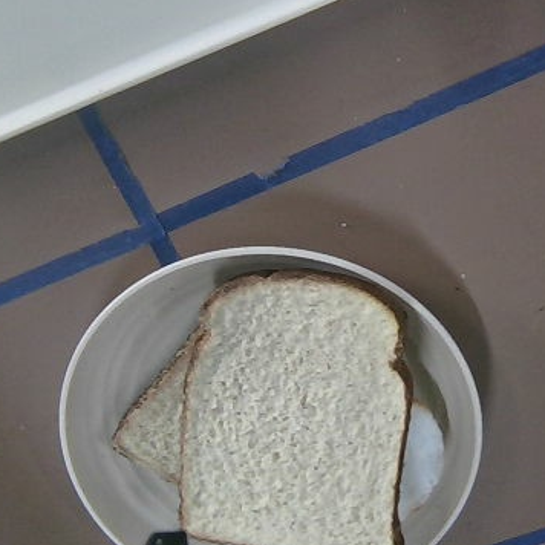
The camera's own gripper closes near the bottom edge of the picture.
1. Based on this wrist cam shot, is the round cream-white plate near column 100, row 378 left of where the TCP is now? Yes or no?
yes
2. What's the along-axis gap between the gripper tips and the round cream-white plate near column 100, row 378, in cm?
17.6 cm
